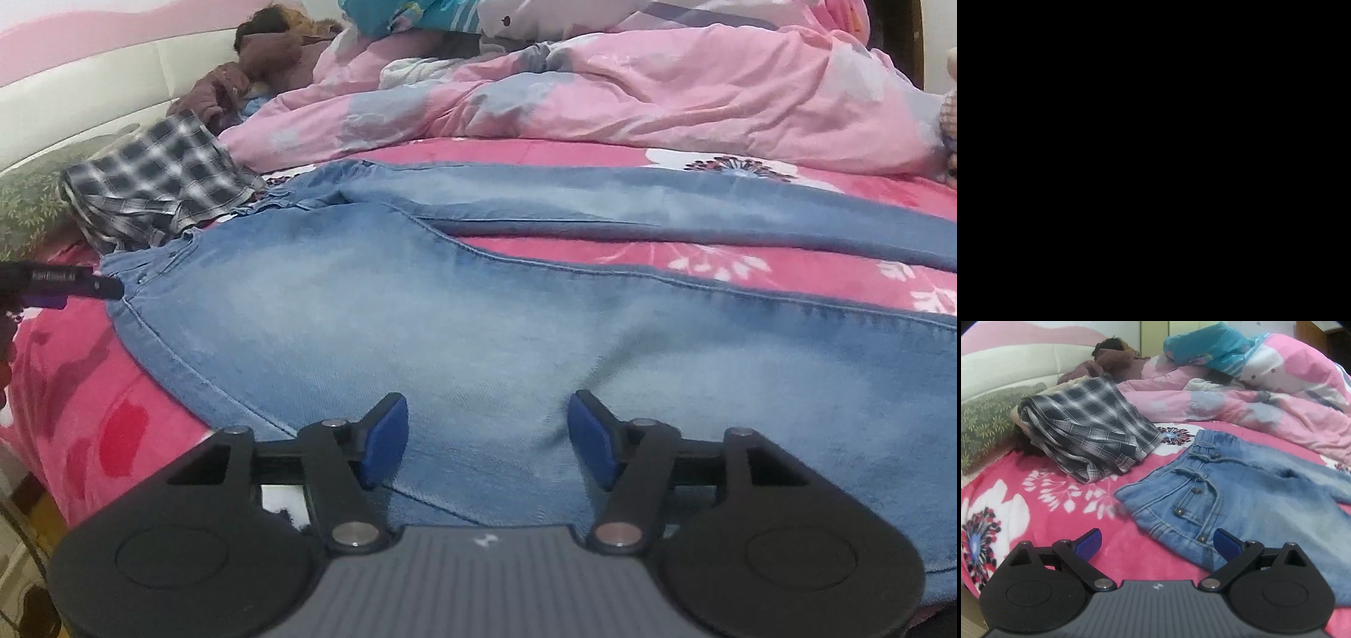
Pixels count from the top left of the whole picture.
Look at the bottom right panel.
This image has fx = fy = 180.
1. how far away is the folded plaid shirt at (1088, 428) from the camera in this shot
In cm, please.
27.4 centimetres.
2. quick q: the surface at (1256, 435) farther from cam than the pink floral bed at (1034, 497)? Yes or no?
Yes.
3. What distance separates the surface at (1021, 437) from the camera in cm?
35.2 centimetres.
